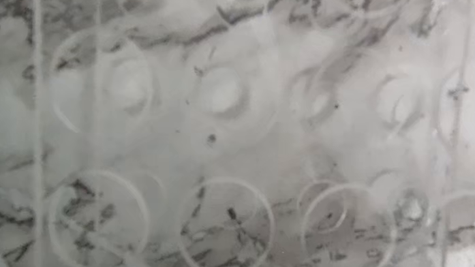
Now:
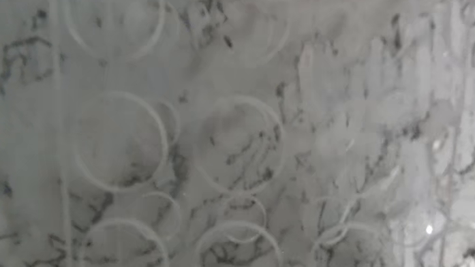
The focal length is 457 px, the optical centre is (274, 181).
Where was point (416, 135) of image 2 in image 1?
out of view
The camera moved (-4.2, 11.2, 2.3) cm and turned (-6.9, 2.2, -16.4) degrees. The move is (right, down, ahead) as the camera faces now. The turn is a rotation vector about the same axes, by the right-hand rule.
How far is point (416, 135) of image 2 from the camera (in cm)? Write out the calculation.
Same point in image 1: out of view, so can't triangulate
Depth by eye ≈ 10.8 cm
